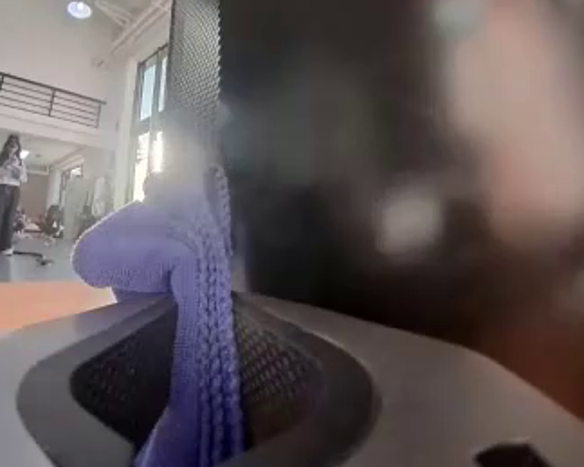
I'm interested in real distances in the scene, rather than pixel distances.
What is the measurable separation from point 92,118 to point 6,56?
2.645 m

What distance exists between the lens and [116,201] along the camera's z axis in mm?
5378

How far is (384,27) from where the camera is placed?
0.108 m

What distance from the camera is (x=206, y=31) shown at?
0.524 ft

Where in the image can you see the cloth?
(157, 246)

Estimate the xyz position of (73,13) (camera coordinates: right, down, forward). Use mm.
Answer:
(-4336, -4465, 3165)

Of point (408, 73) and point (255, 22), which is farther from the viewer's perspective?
point (255, 22)

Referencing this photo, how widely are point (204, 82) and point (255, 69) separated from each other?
0.120 ft

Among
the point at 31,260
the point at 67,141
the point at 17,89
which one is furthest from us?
the point at 67,141

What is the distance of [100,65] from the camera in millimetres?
4813

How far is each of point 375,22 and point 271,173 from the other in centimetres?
9.3

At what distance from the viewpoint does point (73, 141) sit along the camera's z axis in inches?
188.81

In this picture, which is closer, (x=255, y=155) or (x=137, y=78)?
(x=255, y=155)

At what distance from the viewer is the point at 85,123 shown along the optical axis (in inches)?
197.83

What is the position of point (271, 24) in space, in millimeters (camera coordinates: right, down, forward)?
(-5, -124, 135)

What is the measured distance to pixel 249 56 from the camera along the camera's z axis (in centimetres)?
14.3

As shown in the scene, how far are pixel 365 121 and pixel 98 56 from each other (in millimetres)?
7864

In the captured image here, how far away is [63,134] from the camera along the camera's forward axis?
4.489 metres
